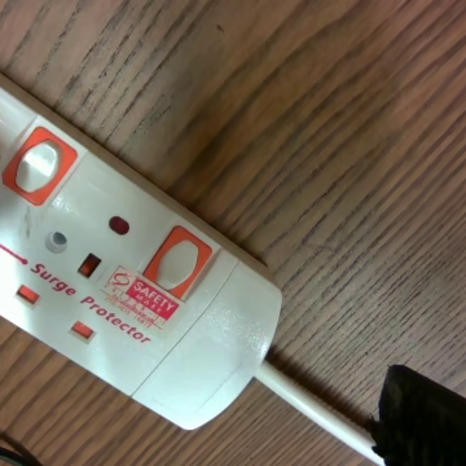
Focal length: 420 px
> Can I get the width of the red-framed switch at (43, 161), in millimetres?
Somewhere near 16 mm.
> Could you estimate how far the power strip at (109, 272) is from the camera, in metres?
The depth is 0.139 m.
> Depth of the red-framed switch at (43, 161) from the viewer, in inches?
Somewhere near 5.2 in.
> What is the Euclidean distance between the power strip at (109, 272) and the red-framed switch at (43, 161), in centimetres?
Around 4.1 cm.
